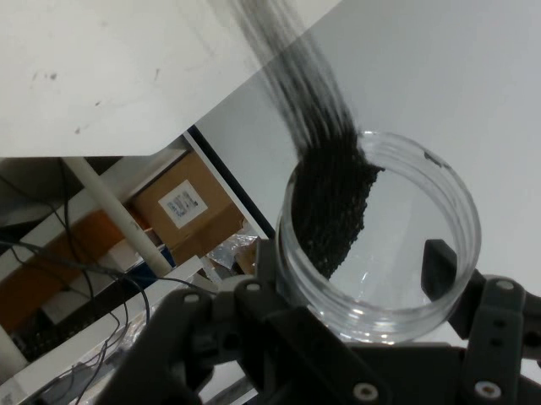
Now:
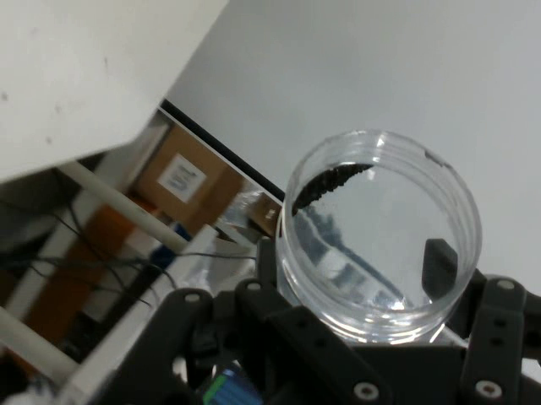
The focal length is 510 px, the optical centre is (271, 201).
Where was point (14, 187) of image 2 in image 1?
[18, 168]
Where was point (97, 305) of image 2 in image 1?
[60, 307]
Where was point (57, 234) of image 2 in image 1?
[47, 225]
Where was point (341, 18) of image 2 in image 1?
[380, 97]
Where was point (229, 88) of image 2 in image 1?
[255, 131]
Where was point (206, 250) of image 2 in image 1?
[188, 279]
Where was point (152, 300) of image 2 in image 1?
[122, 317]
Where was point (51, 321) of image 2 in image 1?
[10, 309]
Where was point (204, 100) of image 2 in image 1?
[228, 136]
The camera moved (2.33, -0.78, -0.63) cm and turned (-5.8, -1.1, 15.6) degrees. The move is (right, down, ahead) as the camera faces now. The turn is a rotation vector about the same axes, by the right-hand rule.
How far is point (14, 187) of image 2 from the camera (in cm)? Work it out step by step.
In image 1: (18, 168)
Lens distortion: small
With the camera's turn undone = (18, 168) rotated by (5.8, 1.1, -15.6) degrees = (22, 185)
Disparity in x = 22 - 14 = 8 px, too small to triangulate
Estimated depth ≈ 135.6 cm
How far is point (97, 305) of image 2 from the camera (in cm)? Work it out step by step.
In image 1: (60, 307)
Lens distortion: small
With the camera's turn undone = (60, 307) rotated by (5.8, 1.1, -15.6) degrees = (104, 304)
Disparity in x = 104 - 97 = 7 px, too small to triangulate
Estimated depth ≈ 134.9 cm
